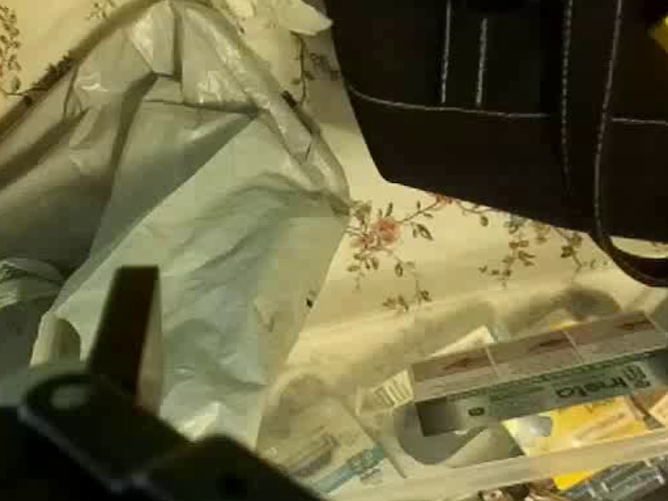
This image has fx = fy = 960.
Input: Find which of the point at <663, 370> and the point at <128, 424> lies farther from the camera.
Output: The farther one is the point at <663, 370>.
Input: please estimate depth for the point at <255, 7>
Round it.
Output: It's about 57 cm away.
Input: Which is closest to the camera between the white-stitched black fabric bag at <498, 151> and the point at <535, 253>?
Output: The white-stitched black fabric bag at <498, 151> is closer to the camera.
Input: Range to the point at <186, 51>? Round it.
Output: The point at <186, 51> sits about 60 cm away.
